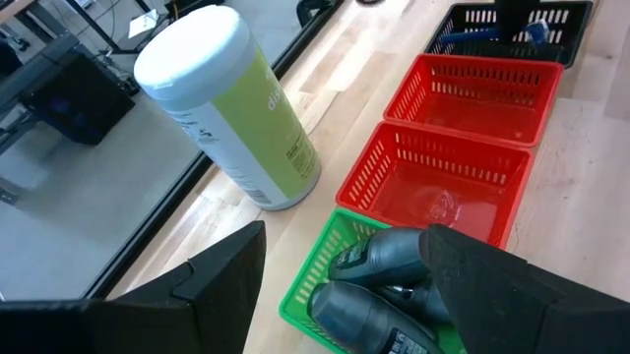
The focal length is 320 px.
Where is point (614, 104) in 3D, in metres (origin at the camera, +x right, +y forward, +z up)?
(0.315, 0.334, 0.080)

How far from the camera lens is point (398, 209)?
35.1cm

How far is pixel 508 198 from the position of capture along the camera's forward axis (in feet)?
0.97

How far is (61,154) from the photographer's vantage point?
258.8 cm

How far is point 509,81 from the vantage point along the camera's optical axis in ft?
1.16

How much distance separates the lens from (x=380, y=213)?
355 mm

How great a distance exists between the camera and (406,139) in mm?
351

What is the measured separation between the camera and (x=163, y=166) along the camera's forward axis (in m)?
2.03

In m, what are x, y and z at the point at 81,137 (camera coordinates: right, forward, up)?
(-1.804, 2.405, 0.327)

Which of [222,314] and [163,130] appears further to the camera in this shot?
[163,130]

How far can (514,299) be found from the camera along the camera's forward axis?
6.6 centimetres

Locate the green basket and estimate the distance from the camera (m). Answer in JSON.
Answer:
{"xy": [306, 294], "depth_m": 0.296}

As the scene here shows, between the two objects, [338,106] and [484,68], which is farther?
[338,106]

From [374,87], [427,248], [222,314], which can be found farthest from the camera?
[374,87]

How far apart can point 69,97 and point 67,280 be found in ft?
4.30

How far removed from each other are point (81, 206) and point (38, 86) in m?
0.86

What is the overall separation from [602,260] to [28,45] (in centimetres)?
359.8

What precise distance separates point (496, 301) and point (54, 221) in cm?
273.0
